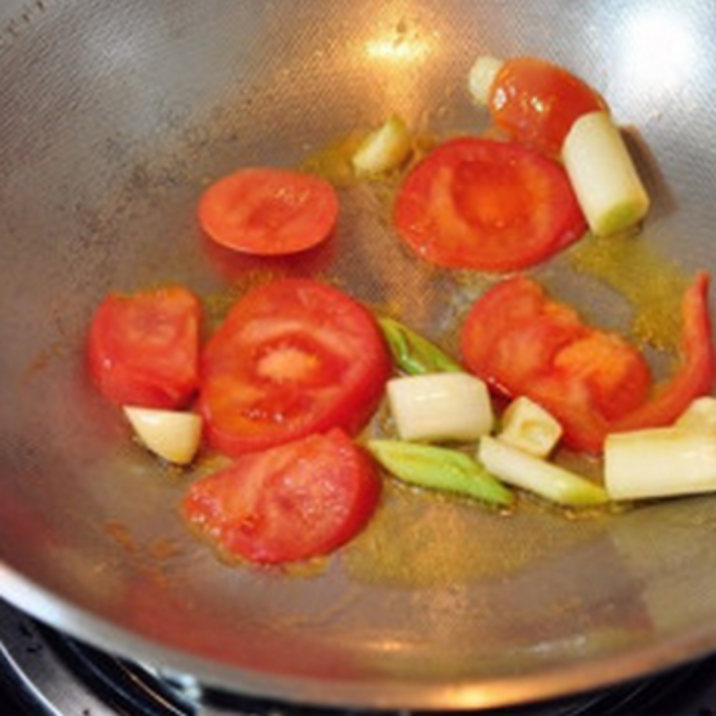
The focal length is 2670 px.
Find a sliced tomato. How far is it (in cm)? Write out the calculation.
Position in the image: (288, 499)
Edges: (188, 521), (379, 477)
Size in the image = √((379 − 188)² + (521 − 477)²) = 196 px
True size ≈ 5.3 cm
Depth = focal length × true size ÷ size in the image = 2670 × 5.3 ÷ 196 = 72.2 cm
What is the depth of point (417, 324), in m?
0.766
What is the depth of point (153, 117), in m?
0.794
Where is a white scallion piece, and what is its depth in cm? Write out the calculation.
Position in the image: (538, 475)
Edges: (479, 449), (608, 501)
Size in the image = √((608 − 479)² + (501 − 449)²) = 139 px
True size ≈ 3.8 cm
Depth = focal length × true size ÷ size in the image = 2670 × 3.8 ÷ 139 = 73.0 cm
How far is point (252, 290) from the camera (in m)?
0.768
